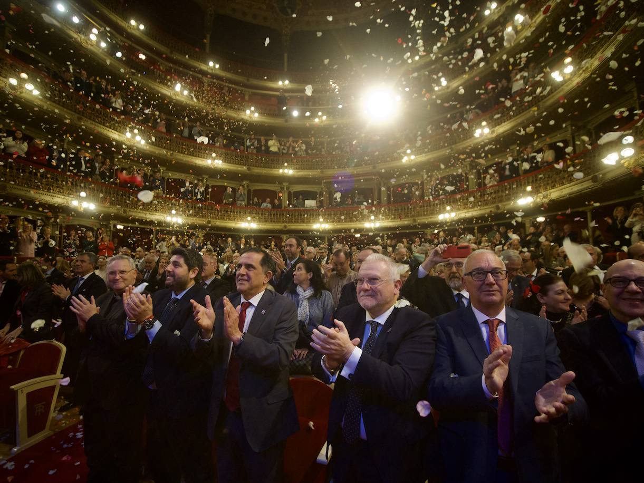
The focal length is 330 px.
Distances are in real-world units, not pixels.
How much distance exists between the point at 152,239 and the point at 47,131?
598 centimetres

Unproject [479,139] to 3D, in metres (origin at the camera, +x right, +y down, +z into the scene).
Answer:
(7.06, -4.59, 14.77)

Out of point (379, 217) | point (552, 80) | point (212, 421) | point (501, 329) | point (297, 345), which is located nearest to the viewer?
point (501, 329)

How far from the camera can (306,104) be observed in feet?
69.4

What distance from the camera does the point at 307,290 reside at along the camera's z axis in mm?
4015

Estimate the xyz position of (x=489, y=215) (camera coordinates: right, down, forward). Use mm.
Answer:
(7276, -1137, 14300)

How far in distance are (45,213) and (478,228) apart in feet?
60.8

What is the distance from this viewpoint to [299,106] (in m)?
20.9

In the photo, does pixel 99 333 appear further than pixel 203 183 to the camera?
No

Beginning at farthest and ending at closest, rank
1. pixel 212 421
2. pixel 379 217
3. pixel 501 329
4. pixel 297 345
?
1. pixel 379 217
2. pixel 297 345
3. pixel 212 421
4. pixel 501 329

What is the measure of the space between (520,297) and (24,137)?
55.3ft

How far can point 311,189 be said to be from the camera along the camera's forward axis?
21403 mm

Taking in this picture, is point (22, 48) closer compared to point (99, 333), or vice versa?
point (99, 333)

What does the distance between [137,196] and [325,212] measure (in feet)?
31.2

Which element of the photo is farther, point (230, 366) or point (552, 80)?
point (552, 80)

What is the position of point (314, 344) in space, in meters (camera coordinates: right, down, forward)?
(-0.04, 0.50, 1.61)

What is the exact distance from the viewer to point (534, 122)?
41.4ft

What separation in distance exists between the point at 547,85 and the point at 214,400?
1440cm

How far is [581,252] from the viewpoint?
5.39 metres

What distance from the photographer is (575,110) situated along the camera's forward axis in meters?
11.4

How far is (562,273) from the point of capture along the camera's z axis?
4.38 m

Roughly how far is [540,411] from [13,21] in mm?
18356

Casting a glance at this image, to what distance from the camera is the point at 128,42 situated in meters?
15.9
